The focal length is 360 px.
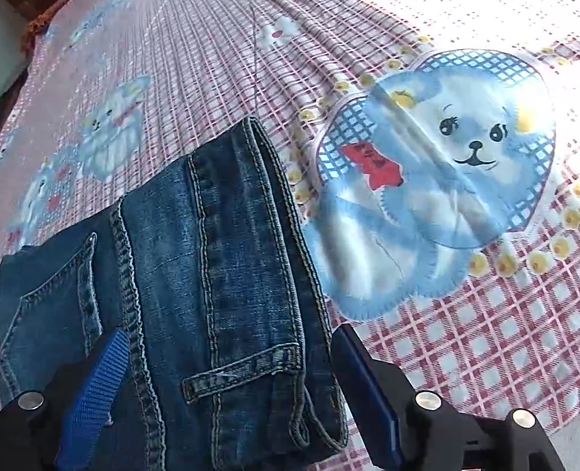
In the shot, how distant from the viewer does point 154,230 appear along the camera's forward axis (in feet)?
0.621

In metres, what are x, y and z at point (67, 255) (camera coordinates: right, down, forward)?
(-0.159, 0.014, 0.222)

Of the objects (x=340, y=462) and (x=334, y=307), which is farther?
(x=334, y=307)

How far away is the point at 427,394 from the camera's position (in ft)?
0.258

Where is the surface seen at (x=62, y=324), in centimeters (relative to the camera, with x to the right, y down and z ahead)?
(-15.2, 6.1, 20.1)

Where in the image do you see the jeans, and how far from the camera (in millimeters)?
(171, 317), 168 millimeters

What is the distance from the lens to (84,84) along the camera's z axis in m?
0.485

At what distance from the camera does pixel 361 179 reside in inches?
7.61

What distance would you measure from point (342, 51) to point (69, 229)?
247 mm

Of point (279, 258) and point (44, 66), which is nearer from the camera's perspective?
point (279, 258)

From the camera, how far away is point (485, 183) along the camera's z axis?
0.160 m

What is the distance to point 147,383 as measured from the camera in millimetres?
158

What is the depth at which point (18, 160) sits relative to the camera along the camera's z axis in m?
0.515

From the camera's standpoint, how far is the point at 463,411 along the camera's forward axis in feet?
0.416

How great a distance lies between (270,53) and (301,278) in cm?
21.7

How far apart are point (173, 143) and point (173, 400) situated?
0.210 m

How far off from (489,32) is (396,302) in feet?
0.644

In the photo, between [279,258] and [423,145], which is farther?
[423,145]
